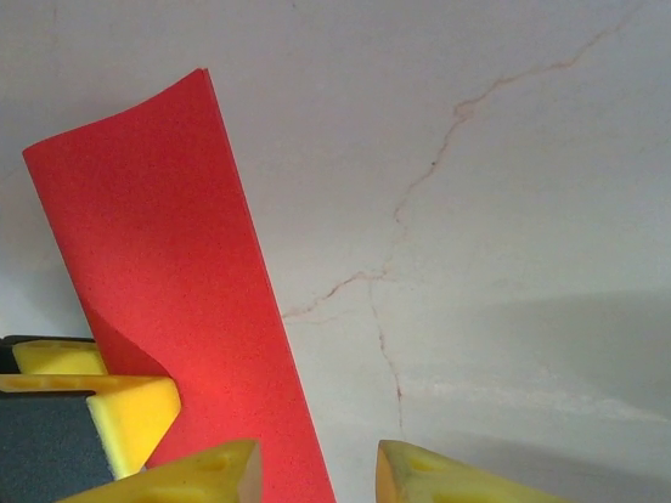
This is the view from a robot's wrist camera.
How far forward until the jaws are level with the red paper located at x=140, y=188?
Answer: Around 0.108 metres
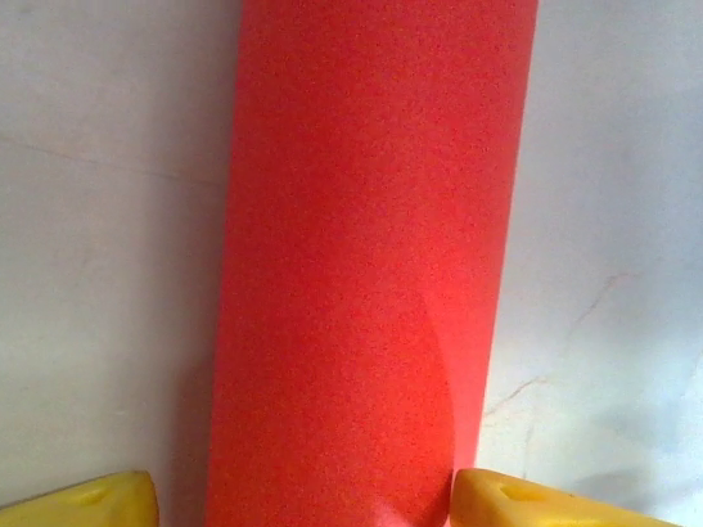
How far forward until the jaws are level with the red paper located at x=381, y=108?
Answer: Around 0.015 metres
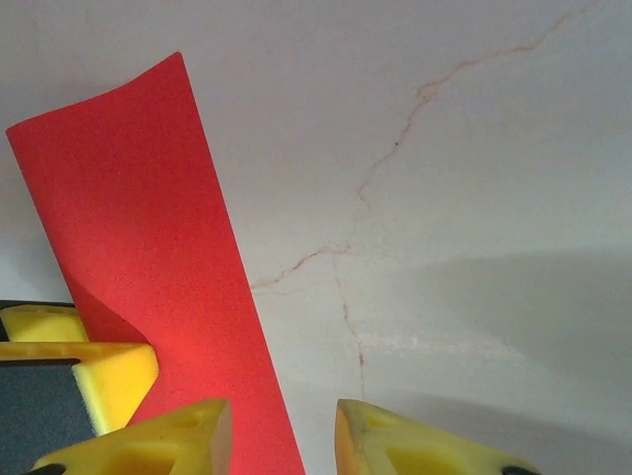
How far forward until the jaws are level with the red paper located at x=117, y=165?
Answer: Around 0.101 metres
